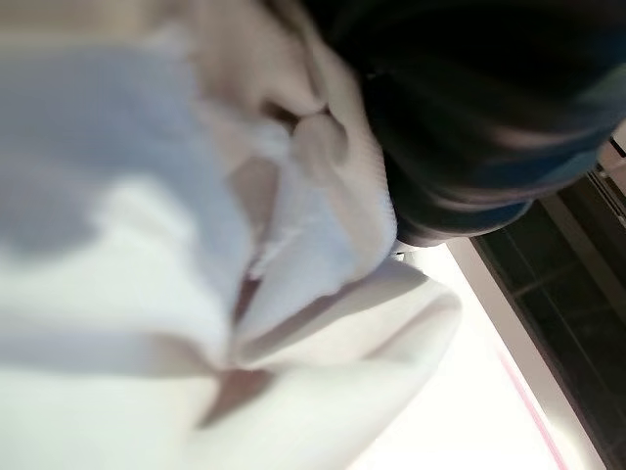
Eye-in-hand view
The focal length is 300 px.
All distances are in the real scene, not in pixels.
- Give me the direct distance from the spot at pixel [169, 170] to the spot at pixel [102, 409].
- 50 millimeters
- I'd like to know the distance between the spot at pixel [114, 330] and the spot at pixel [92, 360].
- 7 millimeters
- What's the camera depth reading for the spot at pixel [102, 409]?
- 62 millimeters
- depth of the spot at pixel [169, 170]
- 65 millimeters
